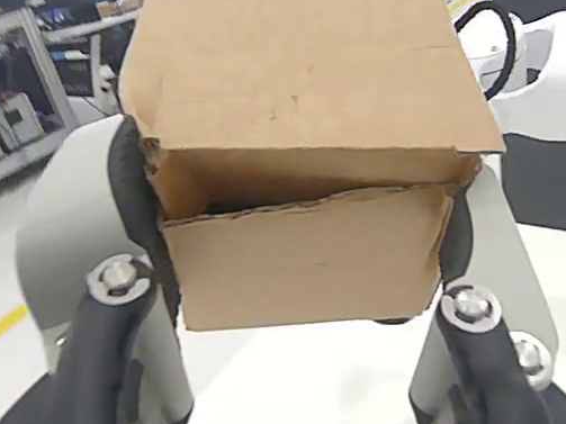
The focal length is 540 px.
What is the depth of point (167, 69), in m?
0.121
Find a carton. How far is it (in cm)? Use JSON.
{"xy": [311, 111], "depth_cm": 11.3}
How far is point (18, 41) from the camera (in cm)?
325.7
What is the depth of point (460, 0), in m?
4.889
